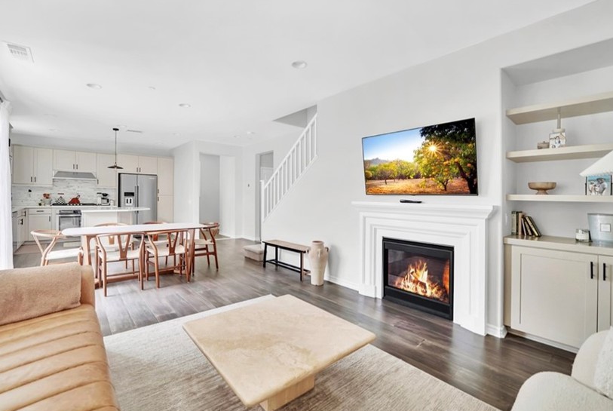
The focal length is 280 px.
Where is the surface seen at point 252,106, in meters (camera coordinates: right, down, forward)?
(-0.88, -1.61, 4.51)

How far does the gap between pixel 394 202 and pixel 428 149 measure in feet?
2.31

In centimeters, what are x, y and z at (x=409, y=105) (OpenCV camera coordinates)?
(115, -113, 317)

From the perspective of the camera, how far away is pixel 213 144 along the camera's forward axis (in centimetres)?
750

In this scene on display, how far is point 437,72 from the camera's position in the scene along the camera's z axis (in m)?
2.92

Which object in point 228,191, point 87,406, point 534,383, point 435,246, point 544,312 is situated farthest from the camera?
point 228,191

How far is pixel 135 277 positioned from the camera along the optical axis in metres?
4.15

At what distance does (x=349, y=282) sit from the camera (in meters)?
3.89

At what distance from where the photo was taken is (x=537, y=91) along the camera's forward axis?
107 inches

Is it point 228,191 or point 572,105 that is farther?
point 228,191

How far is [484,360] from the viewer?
221cm

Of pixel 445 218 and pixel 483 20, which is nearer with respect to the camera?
pixel 483 20

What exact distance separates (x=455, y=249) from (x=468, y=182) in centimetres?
68

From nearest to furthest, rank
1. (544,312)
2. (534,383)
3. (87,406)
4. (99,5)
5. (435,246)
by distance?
(87,406), (534,383), (99,5), (544,312), (435,246)

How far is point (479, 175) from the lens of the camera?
2.71 m

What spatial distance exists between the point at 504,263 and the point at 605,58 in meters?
1.84

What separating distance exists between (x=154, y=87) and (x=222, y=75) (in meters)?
1.08

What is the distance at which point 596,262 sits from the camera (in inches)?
86.2

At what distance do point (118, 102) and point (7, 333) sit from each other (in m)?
3.71

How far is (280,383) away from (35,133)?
848 cm

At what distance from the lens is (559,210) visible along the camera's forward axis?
2639mm

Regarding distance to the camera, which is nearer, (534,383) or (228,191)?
(534,383)

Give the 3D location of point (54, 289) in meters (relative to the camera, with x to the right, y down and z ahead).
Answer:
(-1.73, 0.57, 1.92)
